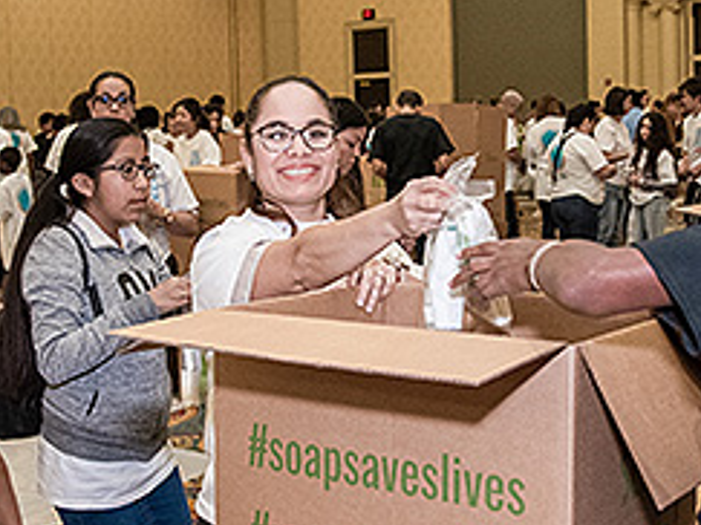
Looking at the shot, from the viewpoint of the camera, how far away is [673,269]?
4.20ft

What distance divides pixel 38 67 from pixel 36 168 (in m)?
6.72

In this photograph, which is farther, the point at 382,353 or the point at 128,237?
the point at 128,237

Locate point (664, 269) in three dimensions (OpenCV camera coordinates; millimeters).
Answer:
(314, 7, 1282)

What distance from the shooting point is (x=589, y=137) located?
10.1m

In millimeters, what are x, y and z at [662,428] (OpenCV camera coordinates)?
(353, 187, 1460)

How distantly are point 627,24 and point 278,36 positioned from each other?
5.61 meters

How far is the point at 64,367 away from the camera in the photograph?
257cm

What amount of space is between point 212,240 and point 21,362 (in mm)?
768

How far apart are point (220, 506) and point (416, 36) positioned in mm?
15733

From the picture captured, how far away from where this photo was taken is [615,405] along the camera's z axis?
139 centimetres

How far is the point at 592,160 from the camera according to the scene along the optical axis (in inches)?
391

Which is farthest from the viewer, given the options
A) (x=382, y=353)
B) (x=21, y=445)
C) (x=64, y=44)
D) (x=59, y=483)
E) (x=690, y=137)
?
(x=64, y=44)

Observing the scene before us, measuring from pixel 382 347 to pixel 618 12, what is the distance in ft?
46.3

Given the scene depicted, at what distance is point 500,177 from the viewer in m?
11.0

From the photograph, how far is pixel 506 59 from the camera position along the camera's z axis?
16165 mm

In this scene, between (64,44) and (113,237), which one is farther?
(64,44)

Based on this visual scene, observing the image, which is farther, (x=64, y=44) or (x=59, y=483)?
(x=64, y=44)

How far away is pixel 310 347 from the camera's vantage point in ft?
4.64

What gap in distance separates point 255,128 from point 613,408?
1.05 meters

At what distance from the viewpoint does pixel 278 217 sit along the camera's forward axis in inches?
88.6

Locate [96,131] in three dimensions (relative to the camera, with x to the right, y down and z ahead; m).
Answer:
(-0.54, -0.28, 2.76)

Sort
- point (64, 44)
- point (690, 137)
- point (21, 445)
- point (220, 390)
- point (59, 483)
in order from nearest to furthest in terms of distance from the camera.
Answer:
point (220, 390) → point (59, 483) → point (21, 445) → point (690, 137) → point (64, 44)
